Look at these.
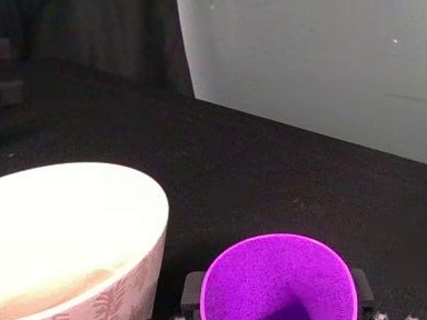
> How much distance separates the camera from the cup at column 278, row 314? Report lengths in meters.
0.174 metres.
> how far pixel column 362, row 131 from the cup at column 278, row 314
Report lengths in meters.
0.658 metres.
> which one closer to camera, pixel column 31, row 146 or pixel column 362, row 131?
Pixel column 31, row 146.
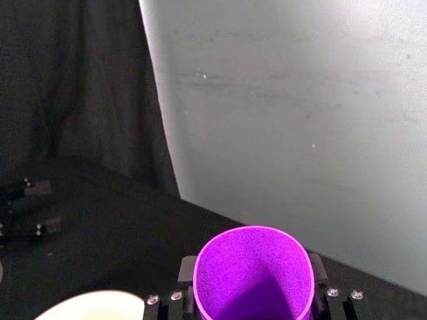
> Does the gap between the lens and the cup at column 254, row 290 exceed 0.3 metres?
No.
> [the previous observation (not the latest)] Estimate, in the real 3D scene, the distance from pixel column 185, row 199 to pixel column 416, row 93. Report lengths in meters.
0.471 metres.
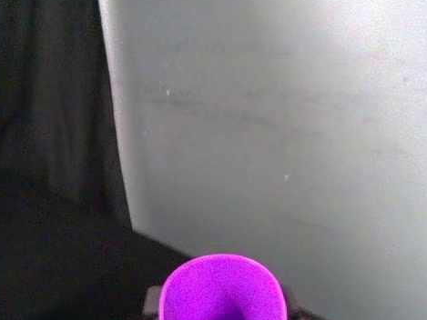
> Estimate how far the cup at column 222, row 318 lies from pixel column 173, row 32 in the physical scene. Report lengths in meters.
0.742 metres.
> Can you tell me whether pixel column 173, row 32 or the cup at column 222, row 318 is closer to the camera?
The cup at column 222, row 318.
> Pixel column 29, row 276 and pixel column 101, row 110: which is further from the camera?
Pixel column 101, row 110.
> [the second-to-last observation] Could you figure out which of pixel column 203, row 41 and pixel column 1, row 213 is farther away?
Pixel column 203, row 41.
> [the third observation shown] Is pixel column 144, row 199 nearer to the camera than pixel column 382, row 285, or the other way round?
Pixel column 382, row 285.
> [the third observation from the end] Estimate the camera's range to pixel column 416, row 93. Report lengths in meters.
0.675 metres.
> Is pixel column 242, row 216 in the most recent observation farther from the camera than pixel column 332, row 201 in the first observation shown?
Yes.
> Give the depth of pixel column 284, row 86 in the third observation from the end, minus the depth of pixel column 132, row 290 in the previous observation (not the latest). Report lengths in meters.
0.380 metres.
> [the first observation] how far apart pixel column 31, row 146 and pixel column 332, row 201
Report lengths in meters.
0.340 metres.
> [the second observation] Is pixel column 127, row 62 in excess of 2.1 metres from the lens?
No.
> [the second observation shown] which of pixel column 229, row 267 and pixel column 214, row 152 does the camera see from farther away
Pixel column 214, row 152.
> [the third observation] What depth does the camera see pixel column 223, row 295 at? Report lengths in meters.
0.165 metres.
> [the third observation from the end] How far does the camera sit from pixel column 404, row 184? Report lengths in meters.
0.370 metres.
